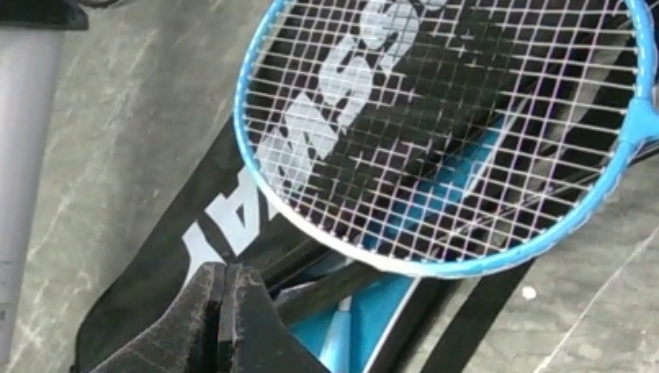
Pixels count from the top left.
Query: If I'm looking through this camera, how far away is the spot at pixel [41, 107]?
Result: The spot at pixel [41, 107] lies at roughly 19.4 in from the camera.
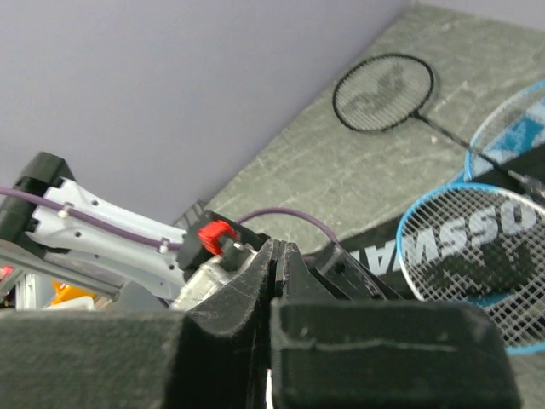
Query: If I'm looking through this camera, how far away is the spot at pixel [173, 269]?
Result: The spot at pixel [173, 269] lies at roughly 15.0 in from the camera.
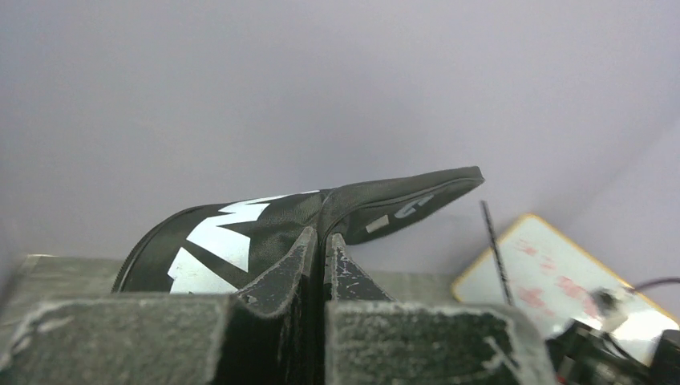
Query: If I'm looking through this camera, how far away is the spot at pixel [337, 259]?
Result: The spot at pixel [337, 259] lies at roughly 4.1 in from the camera.
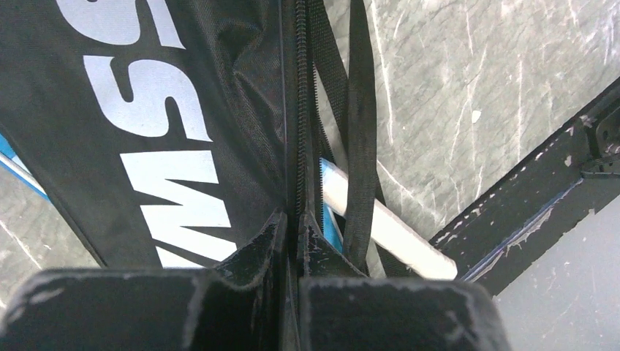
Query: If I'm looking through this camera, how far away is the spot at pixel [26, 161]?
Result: The spot at pixel [26, 161] lies at roughly 6.9 in from the camera.
